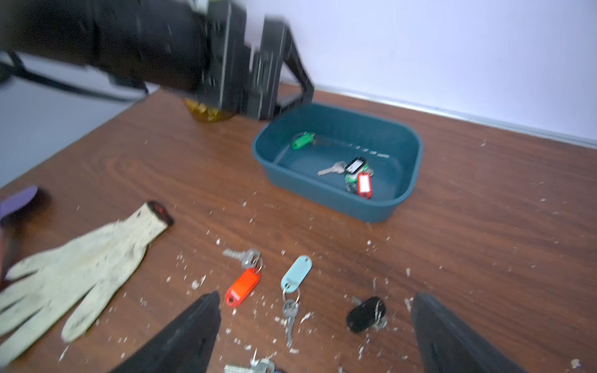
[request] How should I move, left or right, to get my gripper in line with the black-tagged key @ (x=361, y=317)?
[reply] Right, no doubt.
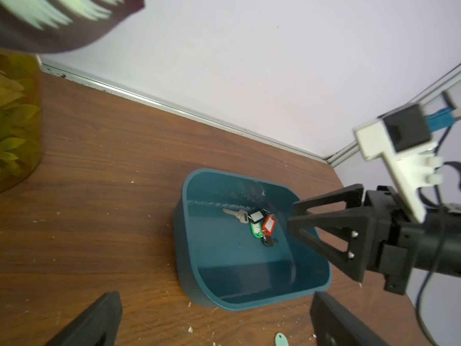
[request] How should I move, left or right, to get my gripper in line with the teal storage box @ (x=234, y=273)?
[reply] Right, no doubt.
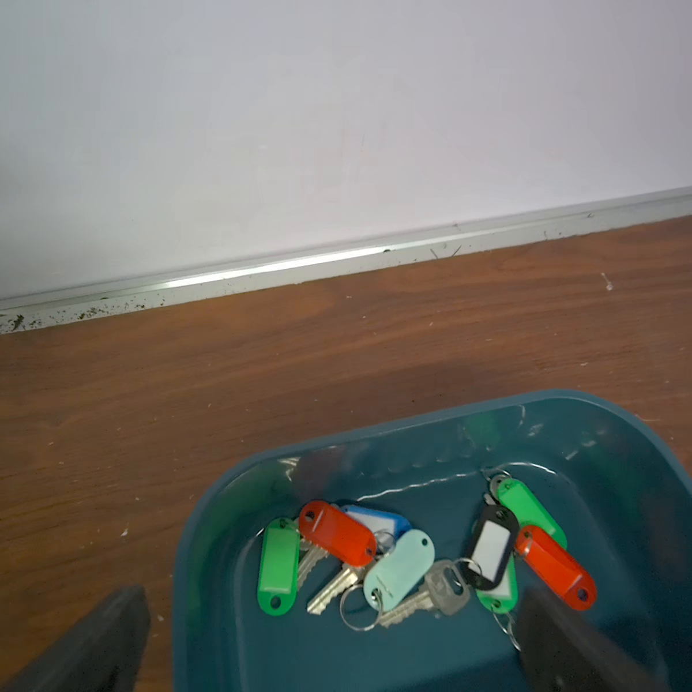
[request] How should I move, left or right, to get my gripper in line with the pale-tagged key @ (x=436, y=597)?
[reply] Right, no doubt.
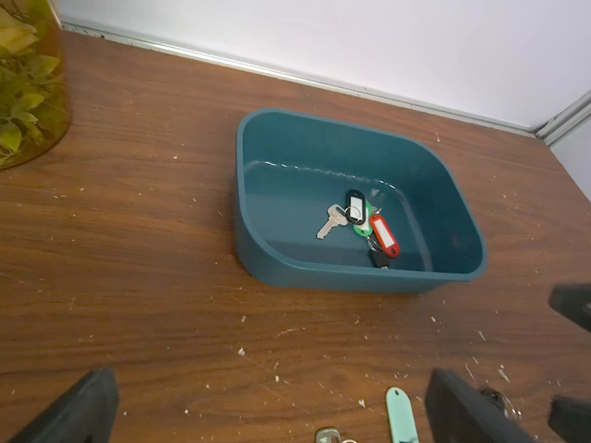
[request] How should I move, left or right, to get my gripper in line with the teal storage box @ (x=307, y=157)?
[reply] Right, no doubt.
